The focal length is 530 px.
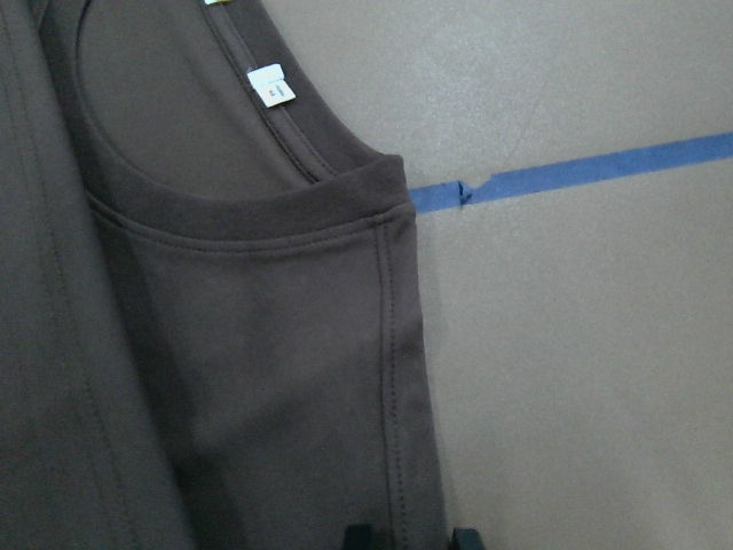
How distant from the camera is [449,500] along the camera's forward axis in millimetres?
159

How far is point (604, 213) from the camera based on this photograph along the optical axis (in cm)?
18.8

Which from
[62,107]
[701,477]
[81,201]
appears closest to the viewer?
[701,477]

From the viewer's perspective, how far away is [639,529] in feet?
0.508

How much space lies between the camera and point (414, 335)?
175 millimetres

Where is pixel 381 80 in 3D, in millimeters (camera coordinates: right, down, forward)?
(6, -76, 210)

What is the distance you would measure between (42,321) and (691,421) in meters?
0.212

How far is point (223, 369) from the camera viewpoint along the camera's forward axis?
0.567 ft

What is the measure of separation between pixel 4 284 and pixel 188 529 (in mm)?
107

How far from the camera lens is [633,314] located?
17.6 cm

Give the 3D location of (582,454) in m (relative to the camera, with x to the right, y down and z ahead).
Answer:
(0.066, 0.055, 0.162)

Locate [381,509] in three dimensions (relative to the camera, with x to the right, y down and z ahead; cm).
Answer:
(0.4, 7.1, 15.8)

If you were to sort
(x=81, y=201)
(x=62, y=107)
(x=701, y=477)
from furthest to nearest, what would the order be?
(x=62, y=107)
(x=81, y=201)
(x=701, y=477)

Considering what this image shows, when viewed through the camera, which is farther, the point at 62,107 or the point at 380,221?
the point at 62,107

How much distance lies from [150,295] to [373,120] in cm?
10.4

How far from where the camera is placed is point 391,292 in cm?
18.0

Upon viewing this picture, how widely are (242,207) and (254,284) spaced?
0.030 metres

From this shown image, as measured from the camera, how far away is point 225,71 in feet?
0.701

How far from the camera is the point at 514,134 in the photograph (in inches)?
7.86

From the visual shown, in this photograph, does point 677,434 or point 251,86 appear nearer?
point 677,434

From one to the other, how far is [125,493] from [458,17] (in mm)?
213

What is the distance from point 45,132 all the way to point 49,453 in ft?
0.388

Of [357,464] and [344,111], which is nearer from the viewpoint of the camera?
[357,464]
